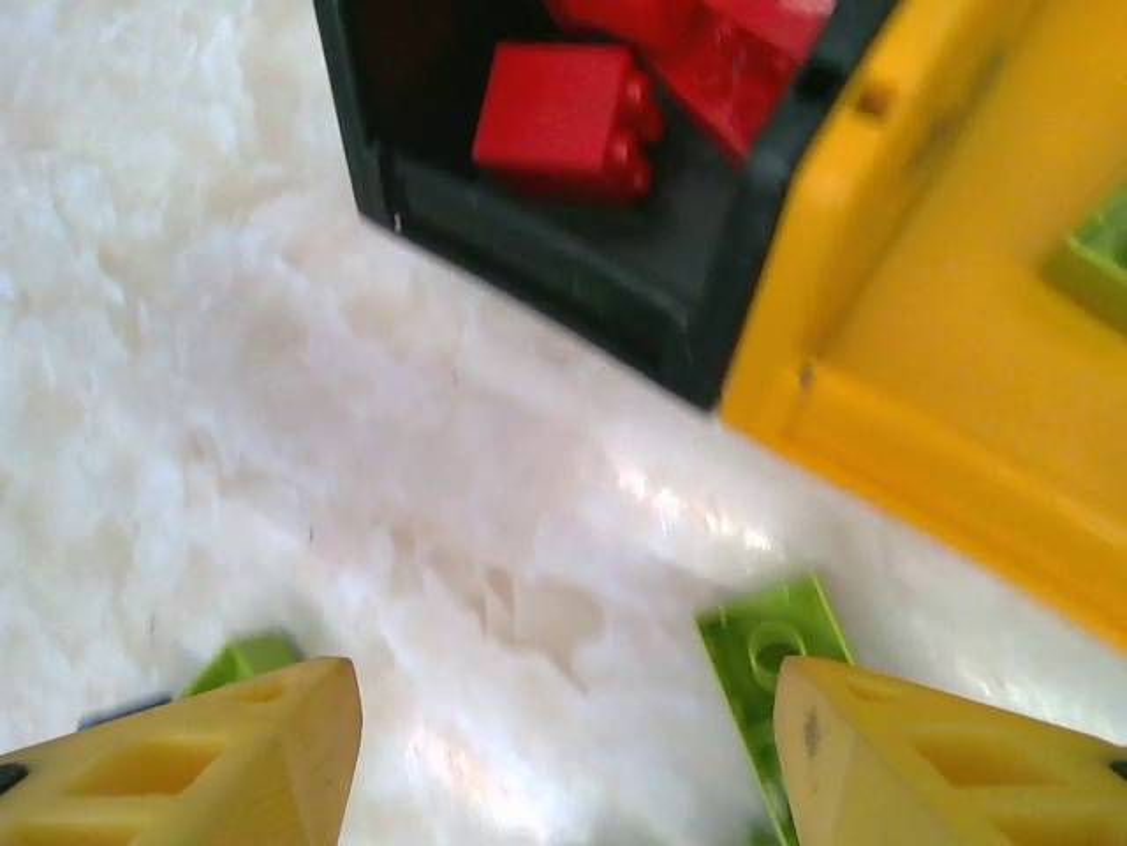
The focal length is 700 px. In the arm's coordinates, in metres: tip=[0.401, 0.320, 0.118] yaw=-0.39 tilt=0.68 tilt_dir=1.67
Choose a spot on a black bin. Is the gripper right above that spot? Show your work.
Black bin: at (581, 267)
Where the gripper would land: (700, 608)
Gap right in the picture: about -0.017 m
Gap up in the picture: about 0.083 m
Picture right, in the arm's axes = (cos(yaw), sin(yaw)) = (cos(-0.39), sin(-0.39)) = (0.925, -0.380)
Picture up, in the arm's axes = (-sin(yaw), cos(yaw)) = (0.380, 0.925)
Move = gap right * picture right + gap up * picture up = -0.017 * (0.925, -0.380) + 0.083 * (0.380, 0.925) = (0.016, 0.083) m
Goal = tip + move = (0.401, 0.320) + (0.016, 0.083) = (0.417, 0.403) m
Distance to move = sqrt(0.016^2 + 0.083^2) = 0.085 m
Lined up (within 0.02 m)? 0.085 >= 0.02, so no
